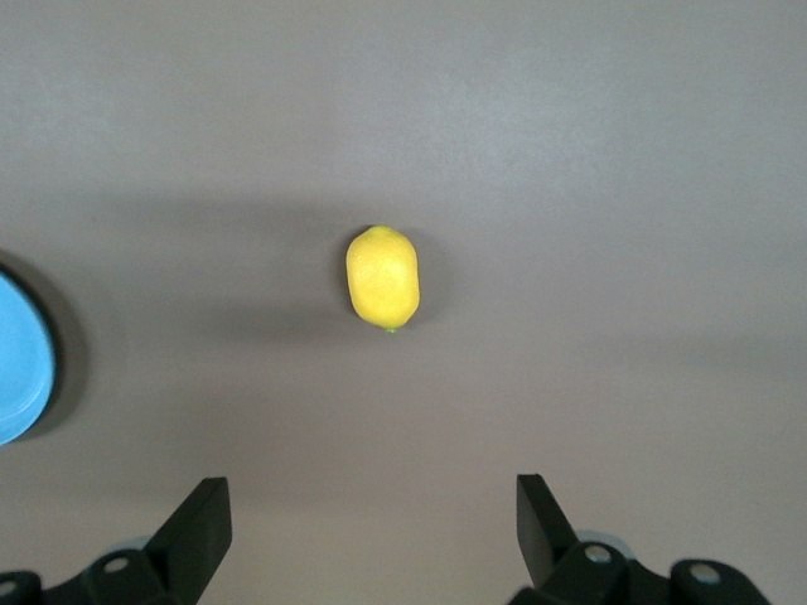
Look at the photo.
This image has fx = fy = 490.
Input: Along the approach direction, how far is the blue plate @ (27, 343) past the fingertips?
Output: 27.9 cm.
Input: For pointing straight at the lemon, is the needed shift up or down in the camera frame?
Output: Up.
Input: How deep is the lemon relative to the fingertips, in the gripper's pointing direction?
Output: 22.9 cm.
Input: Where does the blue plate sit laterally compared with the fingertips?
Output: 33.1 cm left.
